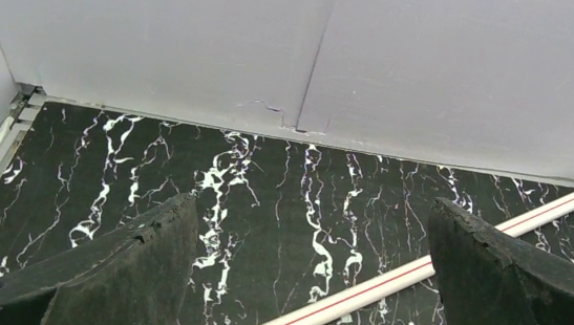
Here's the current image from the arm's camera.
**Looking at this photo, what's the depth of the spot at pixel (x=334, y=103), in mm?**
643 millimeters

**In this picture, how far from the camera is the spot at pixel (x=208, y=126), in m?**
0.663 meters

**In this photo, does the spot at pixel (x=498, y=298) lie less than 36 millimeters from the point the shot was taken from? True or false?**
false

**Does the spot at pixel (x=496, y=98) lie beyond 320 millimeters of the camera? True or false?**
true

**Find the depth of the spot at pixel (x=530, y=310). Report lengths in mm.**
76 millimeters

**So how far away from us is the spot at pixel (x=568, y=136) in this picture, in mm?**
674 millimeters

